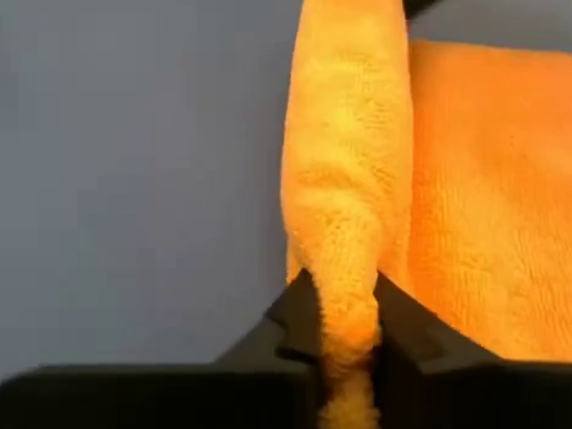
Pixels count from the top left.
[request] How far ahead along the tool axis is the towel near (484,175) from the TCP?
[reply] approximately 4.5 cm
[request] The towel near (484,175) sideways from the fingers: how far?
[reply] 5.7 cm to the right
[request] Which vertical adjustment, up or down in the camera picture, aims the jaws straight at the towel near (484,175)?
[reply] up
